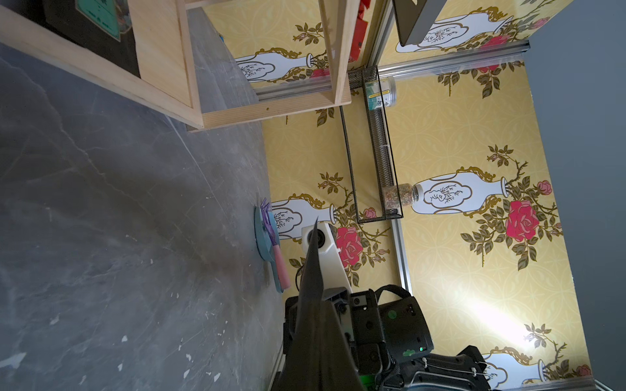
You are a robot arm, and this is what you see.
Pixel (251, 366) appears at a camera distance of 39.3 centimeters.
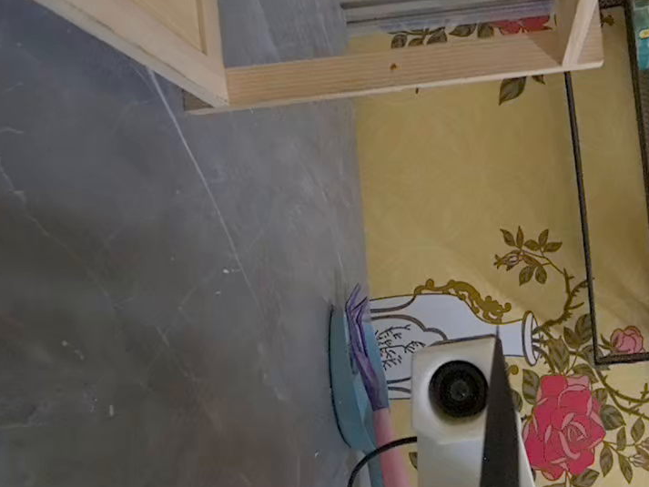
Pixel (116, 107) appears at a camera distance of 31.2 centimeters.
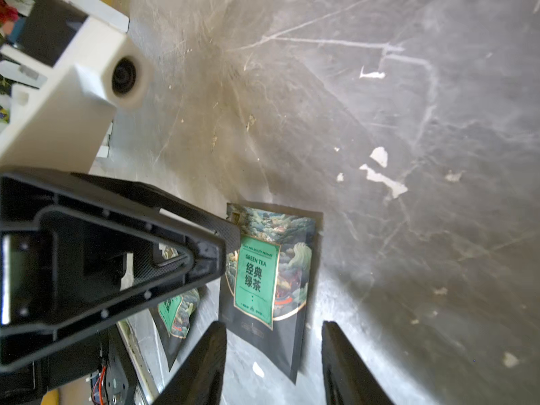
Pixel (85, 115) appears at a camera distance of 12.3 centimeters.
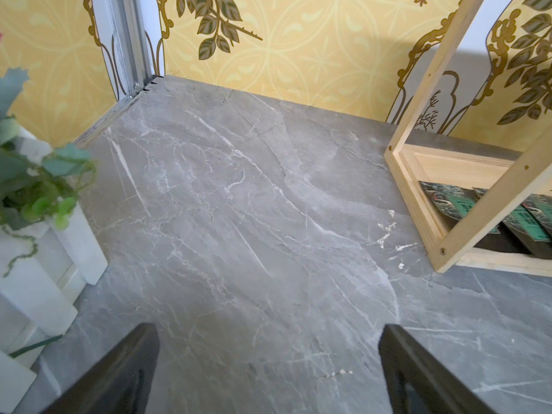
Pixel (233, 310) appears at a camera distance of 20.3 centimeters.
